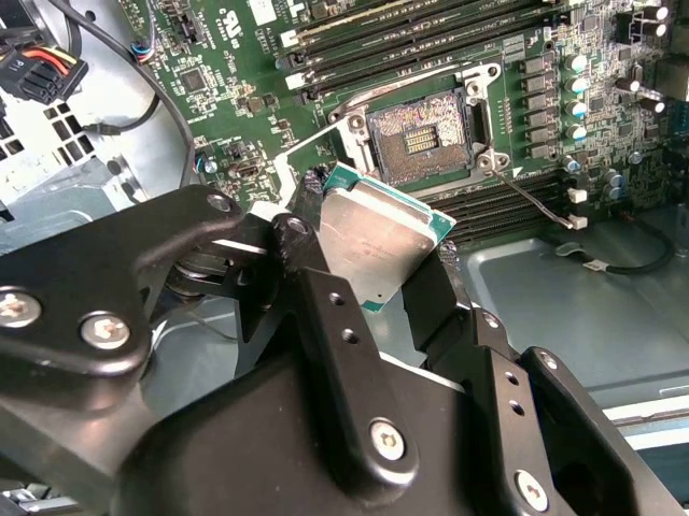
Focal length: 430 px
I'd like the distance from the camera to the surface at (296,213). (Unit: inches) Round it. 5
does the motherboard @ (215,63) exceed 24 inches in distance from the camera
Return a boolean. false
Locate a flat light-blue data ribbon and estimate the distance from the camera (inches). flat light-blue data ribbon not visible
